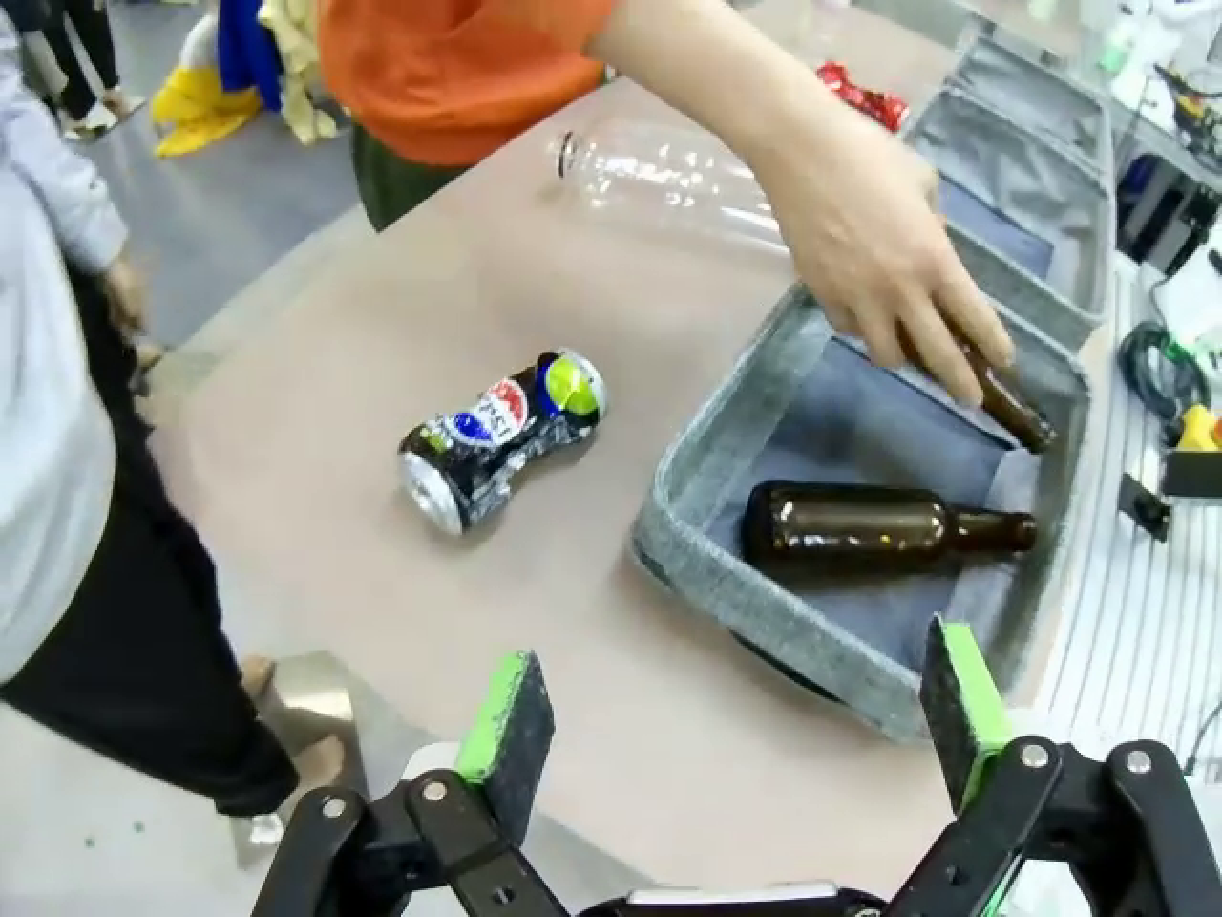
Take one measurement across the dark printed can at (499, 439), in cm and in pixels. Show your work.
True size: about 13.1 cm
Endpoints: (412, 498), (598, 374)
Size in the image = sqrt((598 - 412)^2 + (498 - 374)^2) = 224 px
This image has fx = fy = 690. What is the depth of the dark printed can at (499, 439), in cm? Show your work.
Distance from the camera = focal length * true size / size in the image = 690 * 13.1 / 224 = 40.4 cm
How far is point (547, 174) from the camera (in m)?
0.59
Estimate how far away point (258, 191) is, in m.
1.95
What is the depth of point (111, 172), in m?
1.99
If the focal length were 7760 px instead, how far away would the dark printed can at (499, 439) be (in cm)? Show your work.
Distance from the camera = focal length * true size / size in the image = 7760 * 13.1 / 224 = 453.8 cm
